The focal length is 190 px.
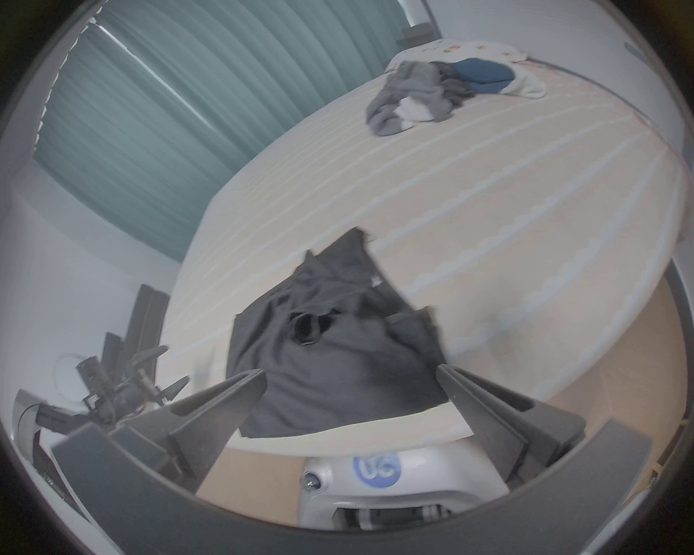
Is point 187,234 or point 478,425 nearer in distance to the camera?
point 478,425

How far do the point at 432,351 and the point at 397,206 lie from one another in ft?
0.648

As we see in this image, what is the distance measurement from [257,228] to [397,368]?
18.00 inches

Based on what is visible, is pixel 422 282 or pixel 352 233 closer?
pixel 422 282

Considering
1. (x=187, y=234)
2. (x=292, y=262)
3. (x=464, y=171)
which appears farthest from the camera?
(x=187, y=234)

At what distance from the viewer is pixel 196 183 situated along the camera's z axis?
128.0 centimetres

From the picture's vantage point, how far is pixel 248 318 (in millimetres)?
285

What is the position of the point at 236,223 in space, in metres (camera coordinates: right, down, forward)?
(-0.372, -0.186, 0.567)

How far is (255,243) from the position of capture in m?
0.423

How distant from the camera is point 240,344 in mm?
254

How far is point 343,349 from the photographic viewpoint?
0.186 metres

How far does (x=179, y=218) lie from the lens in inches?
58.15

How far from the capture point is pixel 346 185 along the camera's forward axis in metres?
0.341

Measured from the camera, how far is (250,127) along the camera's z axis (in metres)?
1.073

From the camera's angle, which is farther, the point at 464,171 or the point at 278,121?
the point at 278,121

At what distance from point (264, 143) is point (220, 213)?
0.842 metres

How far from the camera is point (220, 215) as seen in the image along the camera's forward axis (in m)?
0.779

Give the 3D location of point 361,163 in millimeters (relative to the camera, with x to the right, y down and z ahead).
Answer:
(30, -237, 352)

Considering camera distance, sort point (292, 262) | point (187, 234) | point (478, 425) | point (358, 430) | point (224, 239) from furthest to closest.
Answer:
point (187, 234) → point (224, 239) → point (292, 262) → point (358, 430) → point (478, 425)

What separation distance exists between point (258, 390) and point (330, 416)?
124 millimetres

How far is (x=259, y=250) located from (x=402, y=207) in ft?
1.028

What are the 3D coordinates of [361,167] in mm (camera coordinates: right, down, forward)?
(29, -226, 347)

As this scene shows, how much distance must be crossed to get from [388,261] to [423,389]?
5.77 inches
